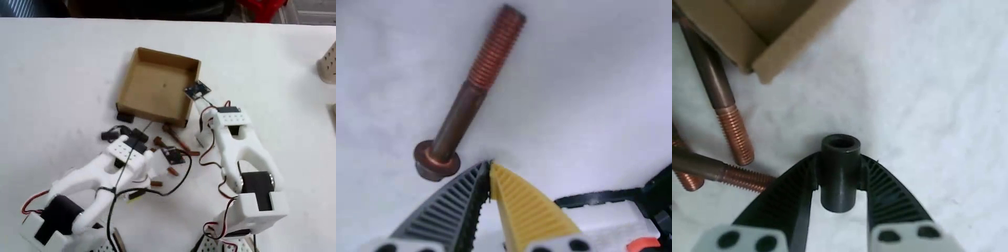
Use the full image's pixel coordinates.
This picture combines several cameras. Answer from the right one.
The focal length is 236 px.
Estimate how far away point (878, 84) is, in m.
0.11
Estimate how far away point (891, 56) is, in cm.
10.7
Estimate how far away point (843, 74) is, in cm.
10.8
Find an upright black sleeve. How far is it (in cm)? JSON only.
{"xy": [840, 173], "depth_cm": 11.1}
